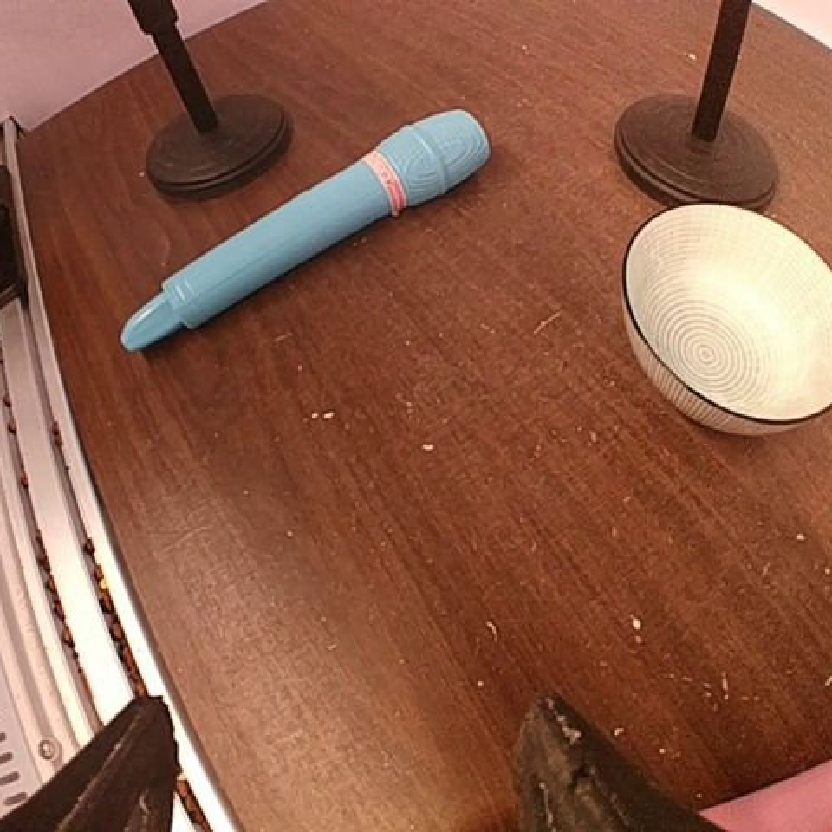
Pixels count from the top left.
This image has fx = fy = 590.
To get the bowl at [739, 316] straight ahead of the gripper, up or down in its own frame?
up

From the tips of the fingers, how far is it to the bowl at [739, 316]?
approx. 25.9 centimetres

